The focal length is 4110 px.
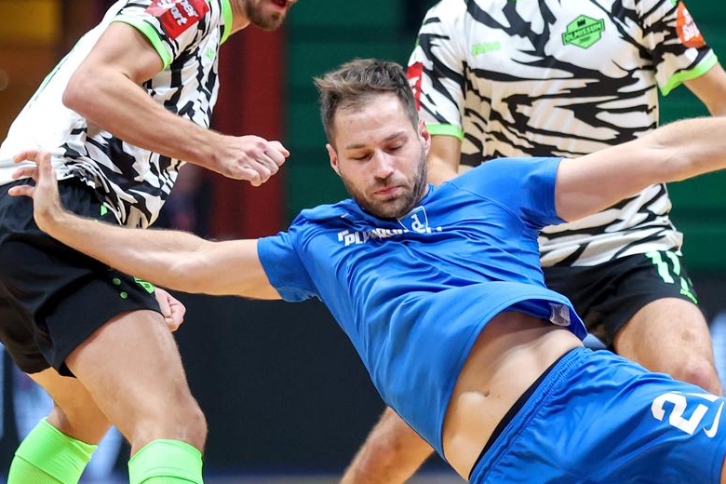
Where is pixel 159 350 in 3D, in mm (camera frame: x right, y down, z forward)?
(-466, 249, 9436)

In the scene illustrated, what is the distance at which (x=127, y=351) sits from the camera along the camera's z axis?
370 inches

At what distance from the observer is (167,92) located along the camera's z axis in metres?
9.97

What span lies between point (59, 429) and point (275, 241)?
56.2 inches

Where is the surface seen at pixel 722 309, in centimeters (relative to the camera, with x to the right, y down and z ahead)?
(218, 41, 2484)

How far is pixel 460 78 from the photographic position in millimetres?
11486

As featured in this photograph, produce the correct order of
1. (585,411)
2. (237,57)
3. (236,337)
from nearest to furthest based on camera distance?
(585,411) → (236,337) → (237,57)

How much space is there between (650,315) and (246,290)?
202cm

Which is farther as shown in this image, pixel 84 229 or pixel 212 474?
pixel 212 474

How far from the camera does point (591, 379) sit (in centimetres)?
893

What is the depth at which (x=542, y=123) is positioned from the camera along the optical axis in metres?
11.4

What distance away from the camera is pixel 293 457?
2552cm

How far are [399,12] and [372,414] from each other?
20.2ft

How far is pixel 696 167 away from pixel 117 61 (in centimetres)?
136

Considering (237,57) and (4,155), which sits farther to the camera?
(237,57)

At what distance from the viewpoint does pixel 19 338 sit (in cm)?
1025

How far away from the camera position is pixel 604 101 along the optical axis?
11.4m

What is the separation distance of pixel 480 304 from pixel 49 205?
1.06 meters

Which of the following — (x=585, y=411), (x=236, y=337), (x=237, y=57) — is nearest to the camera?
(x=585, y=411)

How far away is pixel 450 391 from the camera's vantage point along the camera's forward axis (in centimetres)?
903

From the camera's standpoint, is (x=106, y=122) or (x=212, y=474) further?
(x=212, y=474)

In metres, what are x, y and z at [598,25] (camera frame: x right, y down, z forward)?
(0.65, -0.60, 11.38)

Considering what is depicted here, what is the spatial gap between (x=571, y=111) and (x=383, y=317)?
95.7 inches
